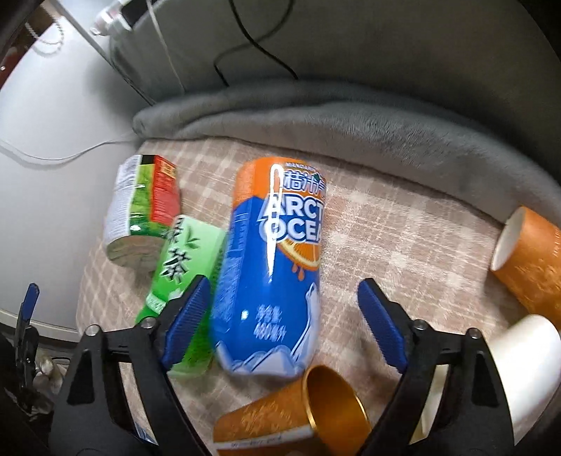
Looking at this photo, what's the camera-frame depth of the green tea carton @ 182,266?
123 millimeters
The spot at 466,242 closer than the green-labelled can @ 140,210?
yes
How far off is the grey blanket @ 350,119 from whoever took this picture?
136 millimeters
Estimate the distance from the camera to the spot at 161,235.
151 millimeters
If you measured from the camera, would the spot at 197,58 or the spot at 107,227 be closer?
the spot at 107,227
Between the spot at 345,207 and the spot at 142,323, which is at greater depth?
the spot at 345,207
